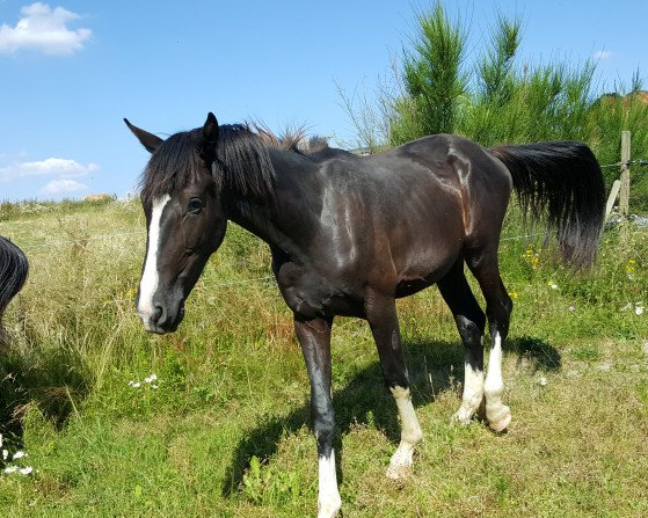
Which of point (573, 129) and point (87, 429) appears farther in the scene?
point (573, 129)

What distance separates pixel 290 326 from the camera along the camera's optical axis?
5420mm

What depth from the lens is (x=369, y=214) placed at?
127 inches

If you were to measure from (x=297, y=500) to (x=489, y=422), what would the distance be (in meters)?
1.47

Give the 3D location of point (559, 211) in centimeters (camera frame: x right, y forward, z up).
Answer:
(206, 507, 42)

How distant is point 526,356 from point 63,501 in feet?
12.6

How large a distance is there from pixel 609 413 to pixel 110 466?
3.26 meters

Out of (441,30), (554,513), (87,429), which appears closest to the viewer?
(554,513)

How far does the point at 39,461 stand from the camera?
148 inches

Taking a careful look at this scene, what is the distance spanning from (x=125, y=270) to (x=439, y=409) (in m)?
3.33

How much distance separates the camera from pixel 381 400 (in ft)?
14.7

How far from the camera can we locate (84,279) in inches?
212

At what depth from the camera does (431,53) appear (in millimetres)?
8119

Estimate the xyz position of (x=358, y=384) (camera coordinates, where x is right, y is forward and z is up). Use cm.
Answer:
(29, 490, -106)

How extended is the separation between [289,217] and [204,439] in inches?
73.1

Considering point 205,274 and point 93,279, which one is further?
point 205,274

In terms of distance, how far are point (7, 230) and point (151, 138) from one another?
11812 millimetres

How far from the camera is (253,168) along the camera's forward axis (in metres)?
2.75

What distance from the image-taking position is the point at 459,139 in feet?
14.0

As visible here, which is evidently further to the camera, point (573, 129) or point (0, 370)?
point (573, 129)

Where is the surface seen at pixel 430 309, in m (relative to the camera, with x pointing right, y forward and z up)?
(1.14, 6.18, -0.54)

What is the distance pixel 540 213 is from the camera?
5.11m

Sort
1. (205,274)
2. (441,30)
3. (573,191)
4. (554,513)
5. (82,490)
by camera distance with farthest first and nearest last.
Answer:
(441,30) → (205,274) → (573,191) → (82,490) → (554,513)
